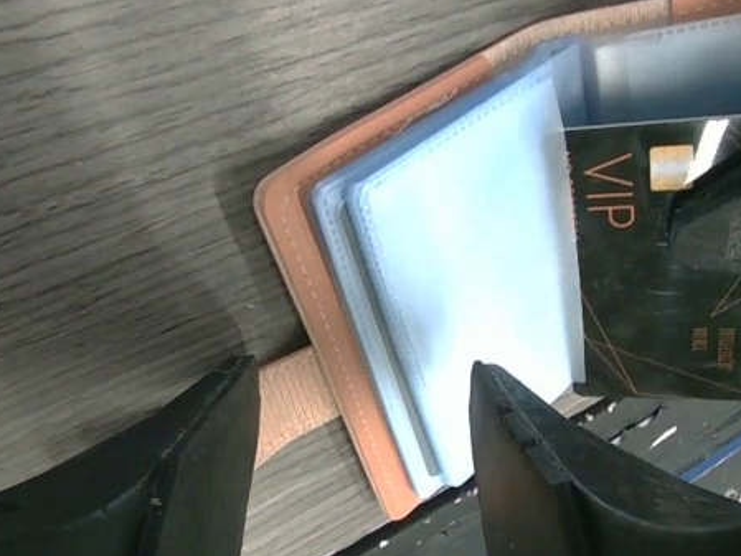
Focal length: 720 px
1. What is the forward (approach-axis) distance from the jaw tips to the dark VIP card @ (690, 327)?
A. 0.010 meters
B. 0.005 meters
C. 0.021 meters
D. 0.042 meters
C
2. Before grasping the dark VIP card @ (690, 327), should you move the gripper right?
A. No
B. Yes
B
